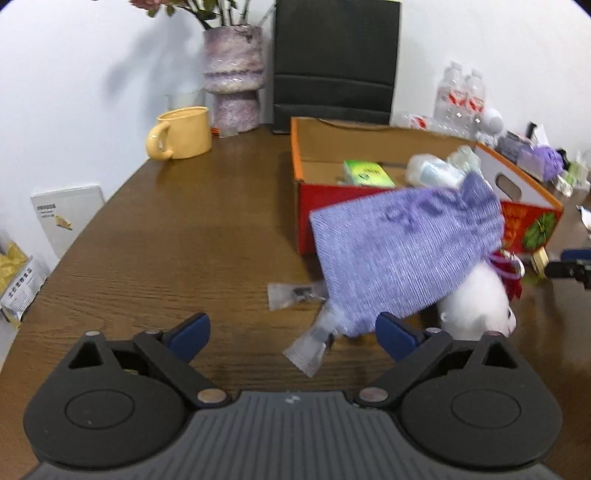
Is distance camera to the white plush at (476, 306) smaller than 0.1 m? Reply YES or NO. NO.
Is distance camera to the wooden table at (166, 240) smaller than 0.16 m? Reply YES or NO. NO.
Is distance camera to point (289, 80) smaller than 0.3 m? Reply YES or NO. NO.
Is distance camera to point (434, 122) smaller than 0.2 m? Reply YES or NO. NO.
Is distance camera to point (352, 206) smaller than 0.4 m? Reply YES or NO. YES.
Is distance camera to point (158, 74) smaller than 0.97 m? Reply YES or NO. YES.
